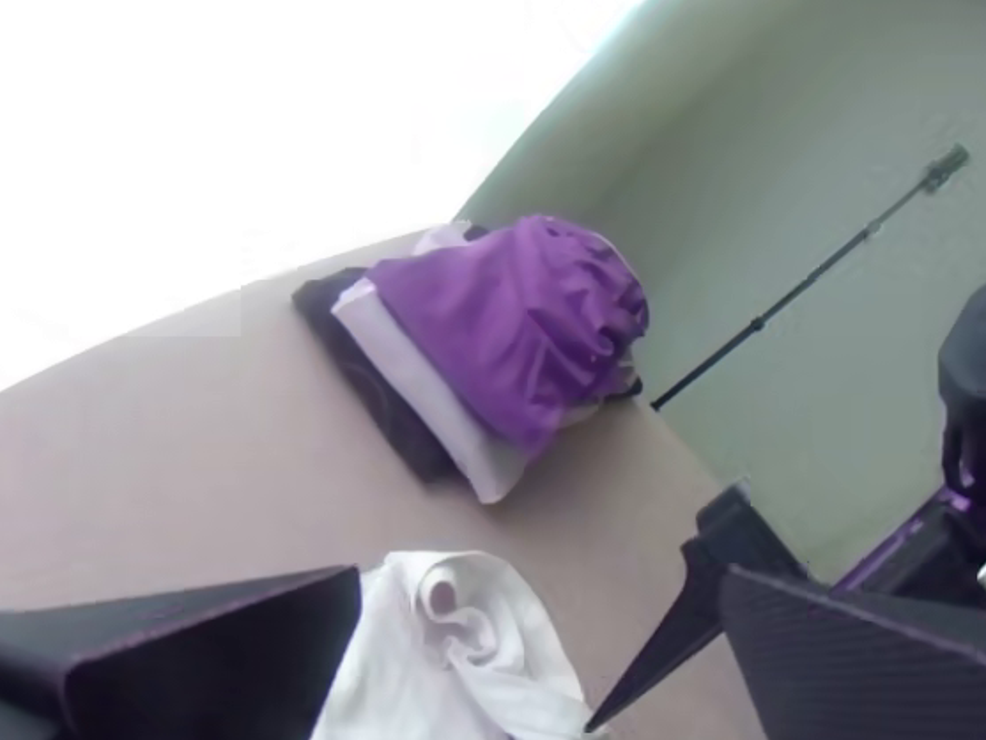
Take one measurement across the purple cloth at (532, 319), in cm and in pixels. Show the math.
Actual span ≈ 15.6 cm
Opposite edges: (473, 242), (593, 399)
Span in the image = sqrt((593 - 473)^2 + (399 - 242)^2) = 198 px
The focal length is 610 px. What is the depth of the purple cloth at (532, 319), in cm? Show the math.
Distance from the camera = focal length * actual span / span in the image = 610 * 15.6 / 198 = 48.1 cm
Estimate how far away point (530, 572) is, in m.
0.437
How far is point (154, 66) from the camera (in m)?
0.297
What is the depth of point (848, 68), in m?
1.284
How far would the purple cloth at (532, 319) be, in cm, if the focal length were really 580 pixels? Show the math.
Distance from the camera = focal length * actual span / span in the image = 580 * 15.6 / 198 = 45.7 cm
